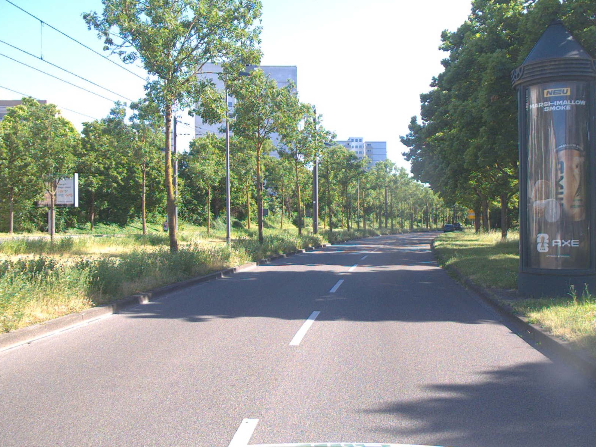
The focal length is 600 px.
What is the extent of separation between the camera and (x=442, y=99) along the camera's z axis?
2436cm

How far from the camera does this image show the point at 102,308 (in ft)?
31.4

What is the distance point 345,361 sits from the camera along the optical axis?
6.86m

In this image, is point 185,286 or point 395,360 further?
point 185,286

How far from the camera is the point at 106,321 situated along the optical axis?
9319mm

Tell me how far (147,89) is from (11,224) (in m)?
42.6

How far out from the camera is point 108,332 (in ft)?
27.5

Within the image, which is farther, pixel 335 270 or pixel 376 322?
pixel 335 270

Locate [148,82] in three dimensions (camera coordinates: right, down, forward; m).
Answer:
(-4.40, -3.93, 17.72)

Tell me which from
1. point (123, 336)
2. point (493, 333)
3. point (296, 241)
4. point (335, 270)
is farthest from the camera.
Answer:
point (296, 241)

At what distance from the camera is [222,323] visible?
908cm

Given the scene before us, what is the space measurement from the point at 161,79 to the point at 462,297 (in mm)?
9290

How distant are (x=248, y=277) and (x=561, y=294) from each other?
8.36m

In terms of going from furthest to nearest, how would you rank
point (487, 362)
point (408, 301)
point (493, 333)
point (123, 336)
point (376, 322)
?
point (408, 301) > point (376, 322) > point (493, 333) > point (123, 336) > point (487, 362)

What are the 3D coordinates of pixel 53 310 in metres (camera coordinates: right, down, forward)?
(-3.50, 1.20, 8.73)

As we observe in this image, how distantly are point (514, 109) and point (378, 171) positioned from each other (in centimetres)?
6055

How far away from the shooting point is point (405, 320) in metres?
9.72

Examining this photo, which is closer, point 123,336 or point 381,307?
point 123,336

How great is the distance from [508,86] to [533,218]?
143 inches

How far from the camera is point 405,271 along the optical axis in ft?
62.6

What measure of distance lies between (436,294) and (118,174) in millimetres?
51057

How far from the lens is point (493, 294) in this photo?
12053 millimetres

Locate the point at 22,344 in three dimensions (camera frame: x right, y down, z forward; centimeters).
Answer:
(-335, 139, 740)
